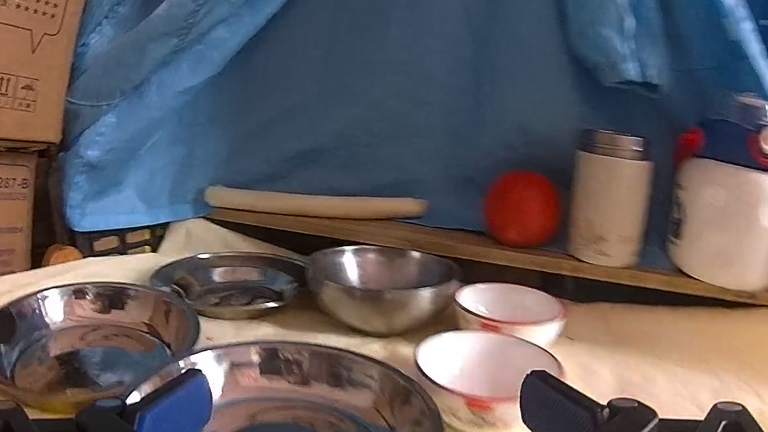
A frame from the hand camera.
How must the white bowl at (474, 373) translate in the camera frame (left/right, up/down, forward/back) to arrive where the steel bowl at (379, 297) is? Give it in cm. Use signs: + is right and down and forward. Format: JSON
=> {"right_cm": -5.9, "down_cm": -4.6, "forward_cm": 4.3}
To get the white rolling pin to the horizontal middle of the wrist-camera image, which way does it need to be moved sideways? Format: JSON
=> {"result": "right"}
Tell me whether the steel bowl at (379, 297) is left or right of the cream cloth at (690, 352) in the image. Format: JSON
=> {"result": "left"}
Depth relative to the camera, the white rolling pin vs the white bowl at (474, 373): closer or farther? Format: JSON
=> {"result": "farther"}
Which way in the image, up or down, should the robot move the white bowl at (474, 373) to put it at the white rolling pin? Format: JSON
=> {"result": "up"}
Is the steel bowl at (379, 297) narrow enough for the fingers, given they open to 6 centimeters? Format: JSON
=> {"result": false}
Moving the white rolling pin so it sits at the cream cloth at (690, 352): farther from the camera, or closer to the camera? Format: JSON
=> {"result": "closer"}
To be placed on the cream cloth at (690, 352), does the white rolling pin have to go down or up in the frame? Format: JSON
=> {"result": "down"}
